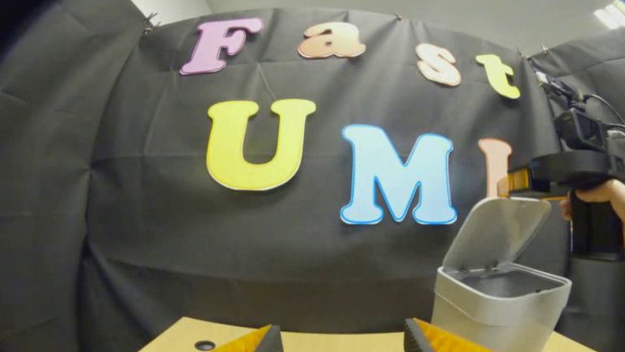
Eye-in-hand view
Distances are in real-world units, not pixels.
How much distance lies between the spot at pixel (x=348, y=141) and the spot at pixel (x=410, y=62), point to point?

around 50.8cm

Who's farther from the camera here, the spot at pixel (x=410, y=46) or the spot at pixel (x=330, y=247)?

the spot at pixel (x=410, y=46)

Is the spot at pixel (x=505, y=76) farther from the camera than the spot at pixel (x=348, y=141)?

yes

